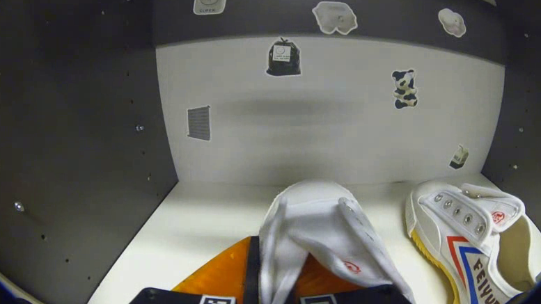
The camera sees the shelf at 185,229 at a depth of 21 cm.
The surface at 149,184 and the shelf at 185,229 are 7 cm apart.
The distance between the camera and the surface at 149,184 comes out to 22 cm.
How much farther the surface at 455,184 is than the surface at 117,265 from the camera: 10 cm.
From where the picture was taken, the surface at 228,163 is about 28 cm away.
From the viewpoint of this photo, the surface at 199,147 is 27 cm away.
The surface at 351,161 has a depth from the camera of 26 cm.
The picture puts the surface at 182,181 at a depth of 30 cm.
